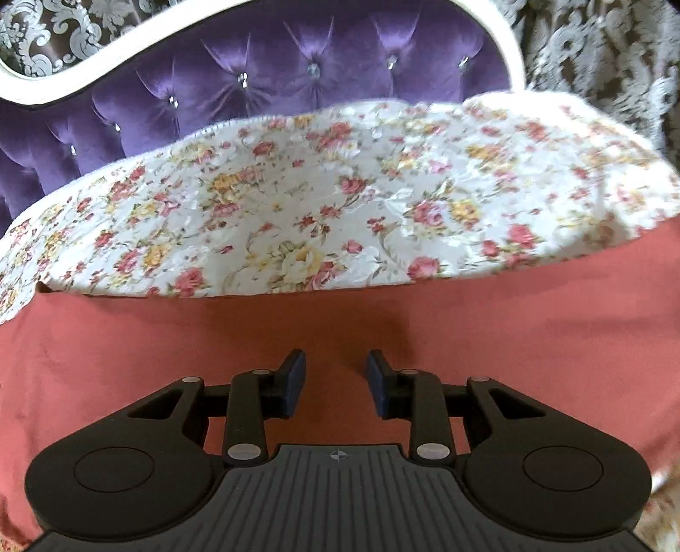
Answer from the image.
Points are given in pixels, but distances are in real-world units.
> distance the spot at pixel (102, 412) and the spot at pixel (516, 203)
13.8 in.
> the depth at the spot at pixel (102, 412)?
6.0 in.
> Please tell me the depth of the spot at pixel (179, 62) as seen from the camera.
11.5 in.
